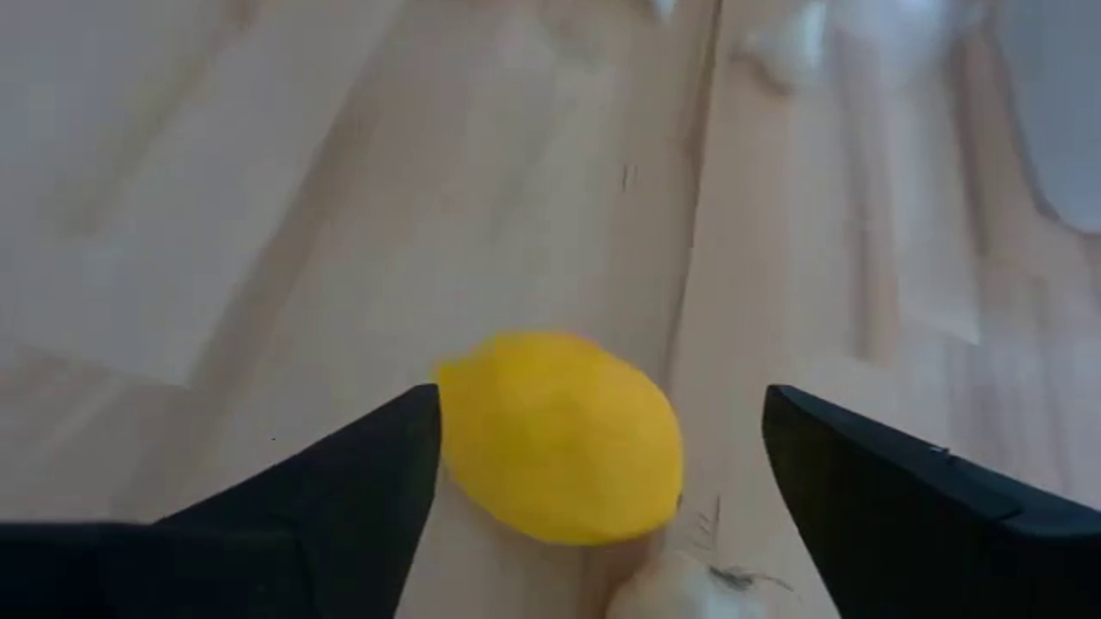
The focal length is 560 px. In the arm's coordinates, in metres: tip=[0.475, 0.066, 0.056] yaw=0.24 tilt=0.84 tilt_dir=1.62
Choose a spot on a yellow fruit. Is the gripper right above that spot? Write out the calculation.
Yellow fruit: pixel (559, 420)
Spot straight below the gripper: (583, 435)
Offset right in the picture ≈ -0.005 m
Offset up in the picture ≈ 0.003 m
Picture right, in the arm's axes = (cos(yaw), sin(yaw)) = (cos(0.24), sin(0.24)) = (0.971, 0.238)
Picture up, in the arm's axes = (-sin(yaw), cos(yaw)) = (-0.238, 0.971)
Move = offset right · picture right + offset up · picture up = -0.005 · (0.971, 0.238) + 0.003 · (-0.238, 0.971) = (-0.006, 0.002) m
Target = tip + move = (0.475, 0.066) + (-0.006, 0.002) = (0.469, 0.068) m
Length of the move = √((-0.006)² + 0.002²) = 0.006 m
Lined up (within 0.02 m)? 0.006 < 0.02, so yes
